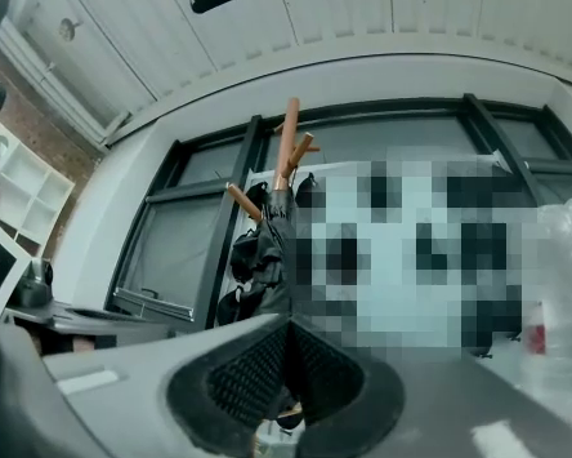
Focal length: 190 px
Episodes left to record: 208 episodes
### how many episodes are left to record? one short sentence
There are 208 episodes left to record.

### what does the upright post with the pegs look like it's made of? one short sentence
It looks like it's made of wood.

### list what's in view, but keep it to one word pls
Windows

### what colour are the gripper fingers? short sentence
The gripper fingers are black.

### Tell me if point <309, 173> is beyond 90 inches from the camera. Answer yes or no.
no

